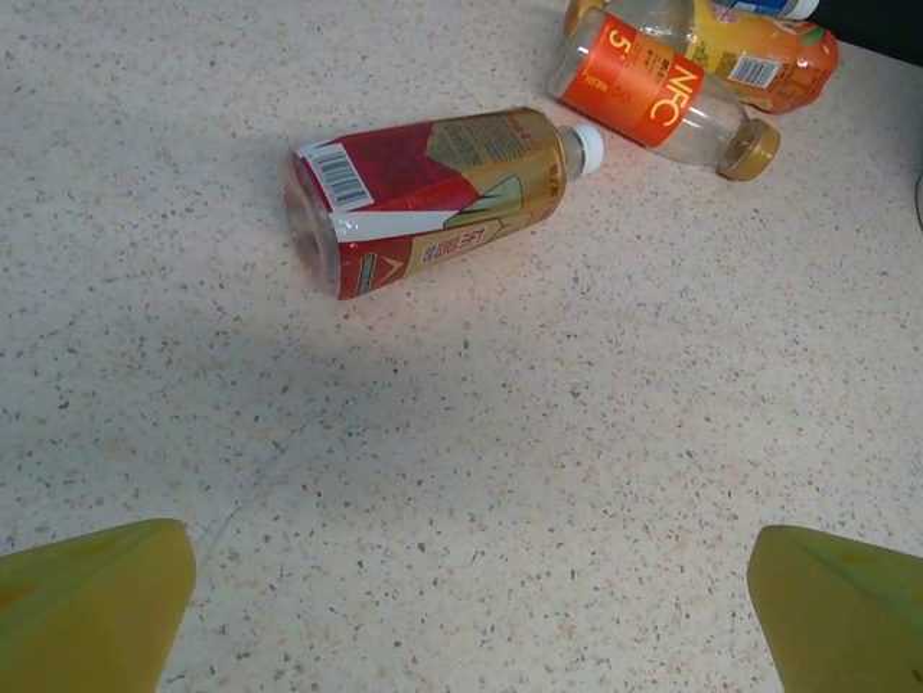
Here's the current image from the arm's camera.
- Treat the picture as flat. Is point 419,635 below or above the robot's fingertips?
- Below.
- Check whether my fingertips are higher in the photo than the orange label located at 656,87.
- No.
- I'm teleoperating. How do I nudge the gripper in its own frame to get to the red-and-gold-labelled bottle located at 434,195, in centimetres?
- 1.7 centimeters to the left / 1.7 centimeters up / 19.4 centimeters forward.
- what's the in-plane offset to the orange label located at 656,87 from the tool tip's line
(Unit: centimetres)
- 11.7 centimeters to the right / 5.8 centimeters up.
